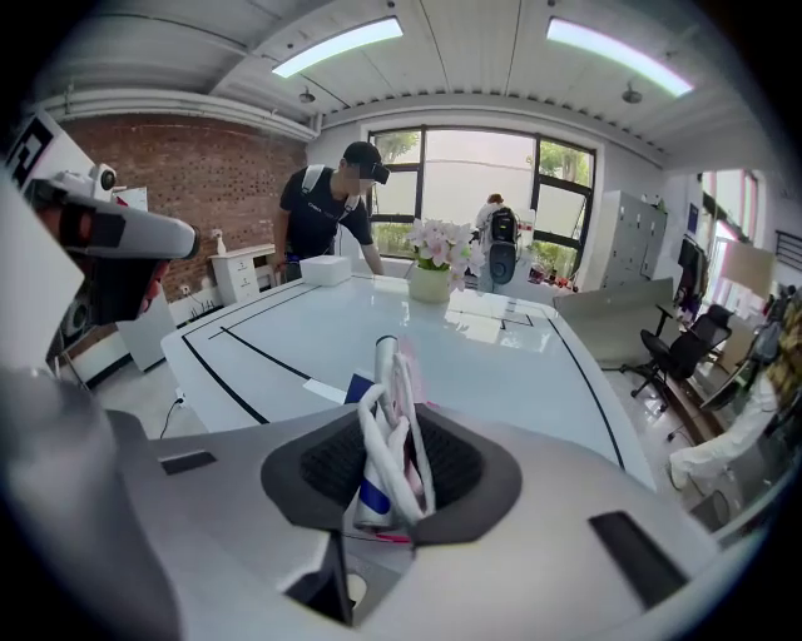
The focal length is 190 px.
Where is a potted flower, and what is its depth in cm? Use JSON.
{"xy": [446, 252], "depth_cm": 37.7}
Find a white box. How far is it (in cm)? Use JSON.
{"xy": [321, 271], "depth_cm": 52.7}
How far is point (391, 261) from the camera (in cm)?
306.7
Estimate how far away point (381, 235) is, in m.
3.218
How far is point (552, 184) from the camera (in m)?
1.957
